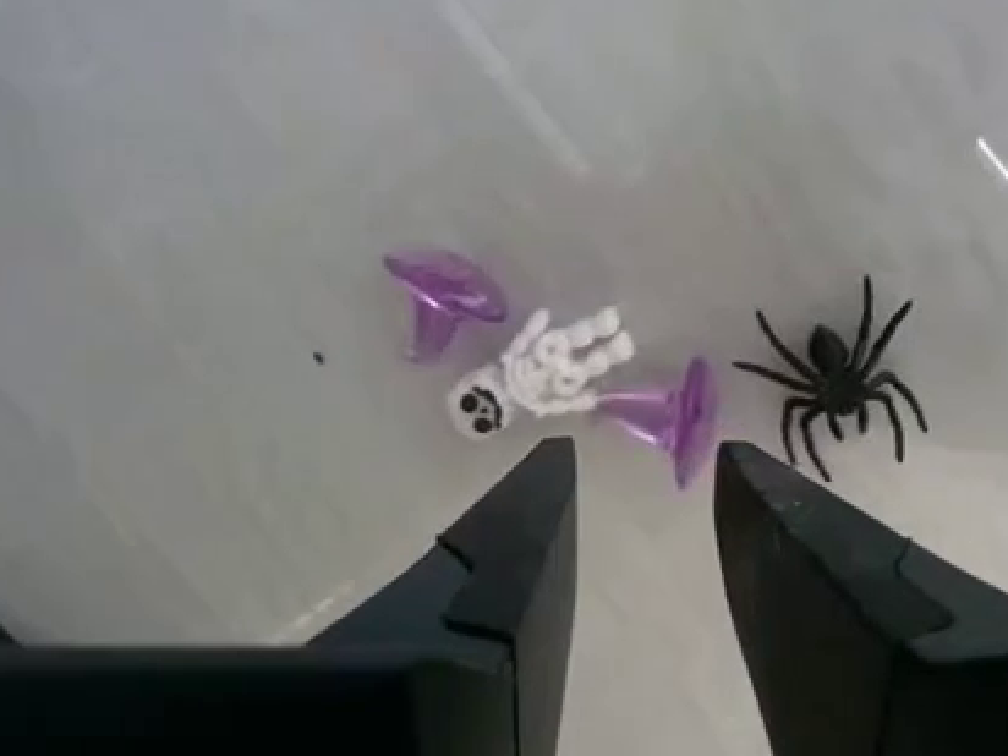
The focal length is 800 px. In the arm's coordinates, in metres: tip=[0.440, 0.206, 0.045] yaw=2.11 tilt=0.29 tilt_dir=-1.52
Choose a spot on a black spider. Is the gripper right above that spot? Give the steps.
Black spider: pixel (842, 382)
Spot straight below the gripper: (700, 406)
Error right in the picture ≈ 0.026 m
Error up in the picture ≈ 0.006 m
Picture right, in the arm's axes = (cos(yaw), sin(yaw)) = (cos(2.11), sin(2.11)) = (-0.513, 0.858)
Picture up, in the arm's axes = (-sin(yaw), cos(yaw)) = (-0.858, -0.513)
Move = error right × picture right + error up × picture up = 0.026 × (-0.513, 0.858) + 0.006 × (-0.858, -0.513) = (-0.018, 0.019) m
Goal = tip + move = (0.440, 0.206) + (-0.018, 0.019) = (0.422, 0.225) m
Length of the move = √((-0.018)² + 0.019²) = 0.026 m
Lined up (within 0.02 m)? 0.026 ≥ 0.02, so no
